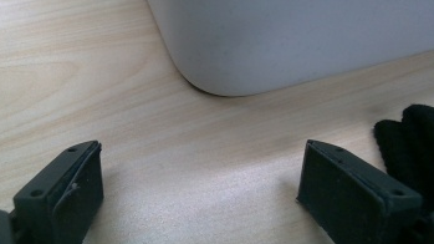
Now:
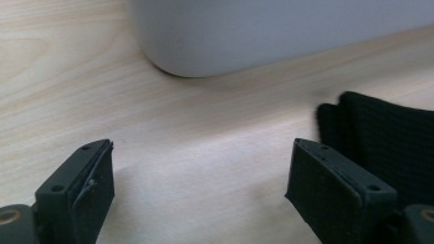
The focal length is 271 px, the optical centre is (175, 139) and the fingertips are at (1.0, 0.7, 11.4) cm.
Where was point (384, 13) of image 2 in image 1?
out of view
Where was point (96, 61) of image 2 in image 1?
[128, 82]
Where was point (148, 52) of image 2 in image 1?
[183, 70]
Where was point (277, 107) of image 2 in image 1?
[329, 126]
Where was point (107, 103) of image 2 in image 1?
[141, 125]
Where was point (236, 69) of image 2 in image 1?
[282, 85]
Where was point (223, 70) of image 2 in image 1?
[267, 86]
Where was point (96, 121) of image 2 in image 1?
[130, 144]
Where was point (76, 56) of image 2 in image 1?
[107, 78]
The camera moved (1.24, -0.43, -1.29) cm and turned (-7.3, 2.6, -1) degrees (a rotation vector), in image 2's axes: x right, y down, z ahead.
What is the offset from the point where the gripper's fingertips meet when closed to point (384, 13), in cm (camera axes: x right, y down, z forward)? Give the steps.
In image 1: out of view, so can't triangulate
Depth by eye ≈ 12.2 cm
Right of the camera ≈ 9.5 cm
Down from the camera ≈ -5.8 cm
From the fingertips = (right, down, depth) − fingertips = (9.5, -5.8, 12.2) − (1.0, 0.7, 11.4) = (8.5, -6.5, 0.8) cm
Would closing now pinch that exact spot? no
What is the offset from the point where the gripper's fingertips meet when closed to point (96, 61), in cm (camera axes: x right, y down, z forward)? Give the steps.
In image 1: (128, 82)
Lens distortion: small
With the camera's turn undone = (128, 82) rotated by (7.3, -2.6, 1) degrees = (115, 43)
Shift in x = 115 − 96 = 19 px
Pixels from centre = 115 − 175 = -60 px
Depth = (focal length × move right − pixels from centre × move ahead) / shift = (271 × 1.24 − (-60) × (-1.29)) / 19 = (336.04 − 77.4) / 19 = 258.64 / 19 = 13.6 cm
Right of the camera = (x − centre x) × depth / focal length = (96 − 175) × 13.6 / 271 = -4.0 cm
Down from the camera = (y − centre y) × depth / focal length = (61 − 139) × 13.6 / 271 = -3.9 cm
From the fingertips = (right, down, depth) − fingertips = (-4.0, -3.9, 13.6) − (1.0, 0.7, 11.4) = (-5.0, -4.6, 2.2) cm
Would closing now pinch that exact spot? no
